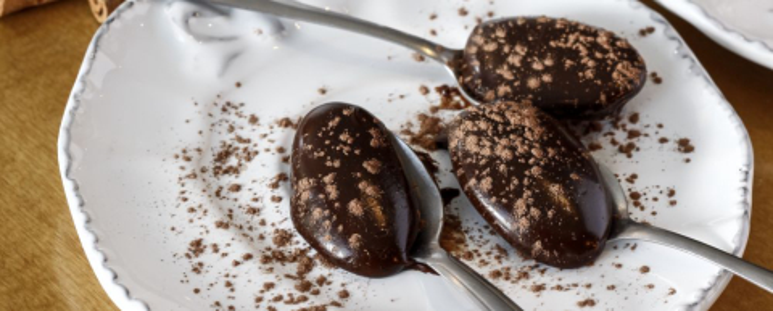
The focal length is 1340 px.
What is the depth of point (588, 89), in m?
0.414
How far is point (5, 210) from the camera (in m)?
0.414
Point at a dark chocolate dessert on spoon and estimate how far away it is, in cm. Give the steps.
Pixel: (551, 66)
Edge pixels: (464, 55), (644, 78)
Size in pixels = √((644 − 464)² + (78 − 55)²) = 181 px
True size ≈ 5.7 cm
Depth = focal length × true size ÷ size in pixels = 1340 × 5.7 ÷ 181 = 42.2 cm
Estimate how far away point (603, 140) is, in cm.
42.2
